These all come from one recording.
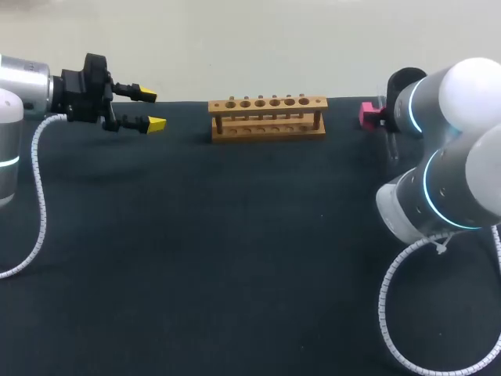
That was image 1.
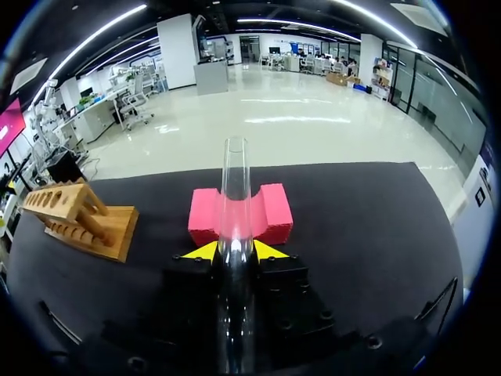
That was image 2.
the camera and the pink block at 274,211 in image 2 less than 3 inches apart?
No.

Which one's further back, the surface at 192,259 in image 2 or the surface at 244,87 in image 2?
The surface at 244,87 in image 2.

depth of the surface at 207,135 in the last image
Approximately 75.2 inches.

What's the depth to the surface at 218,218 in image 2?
Approximately 5.1 inches.

